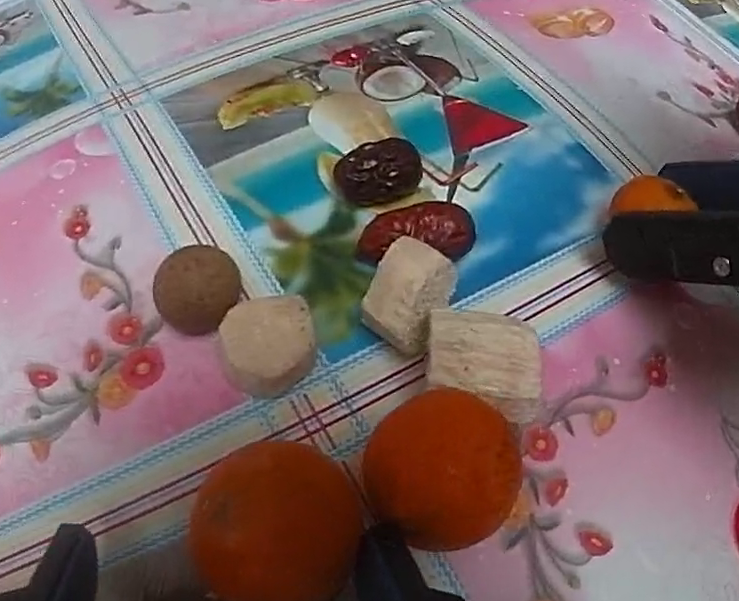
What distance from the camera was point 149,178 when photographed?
0.624 feet

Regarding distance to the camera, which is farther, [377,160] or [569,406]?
[377,160]

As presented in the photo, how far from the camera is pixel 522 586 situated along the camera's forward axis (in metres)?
0.13

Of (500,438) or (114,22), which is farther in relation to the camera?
(114,22)

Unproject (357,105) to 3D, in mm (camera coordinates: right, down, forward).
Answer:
(-2, -70, 213)

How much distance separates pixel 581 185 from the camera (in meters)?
0.20

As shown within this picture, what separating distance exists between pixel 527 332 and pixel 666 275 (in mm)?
50

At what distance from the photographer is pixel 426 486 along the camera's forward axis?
0.11 m

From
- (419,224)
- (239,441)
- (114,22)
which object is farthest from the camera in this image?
(114,22)

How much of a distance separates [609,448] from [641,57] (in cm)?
19.4

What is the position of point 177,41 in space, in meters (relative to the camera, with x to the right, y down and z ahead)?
(-0.076, -0.113, 0.238)

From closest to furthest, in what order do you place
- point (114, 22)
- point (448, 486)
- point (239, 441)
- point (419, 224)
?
point (448, 486) → point (239, 441) → point (419, 224) → point (114, 22)

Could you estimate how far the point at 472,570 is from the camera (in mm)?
128

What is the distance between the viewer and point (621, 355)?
16.2 centimetres

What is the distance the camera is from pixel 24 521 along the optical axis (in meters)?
0.13

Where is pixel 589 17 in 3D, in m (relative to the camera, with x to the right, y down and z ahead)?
(0.114, -0.138, 0.266)

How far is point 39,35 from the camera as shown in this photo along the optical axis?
250mm

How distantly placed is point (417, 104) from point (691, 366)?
0.415ft

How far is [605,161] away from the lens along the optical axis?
206 mm

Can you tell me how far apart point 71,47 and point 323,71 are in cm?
11.9

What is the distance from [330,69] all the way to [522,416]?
149mm

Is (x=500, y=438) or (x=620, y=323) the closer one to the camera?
(x=500, y=438)

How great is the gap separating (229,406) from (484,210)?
0.10 meters
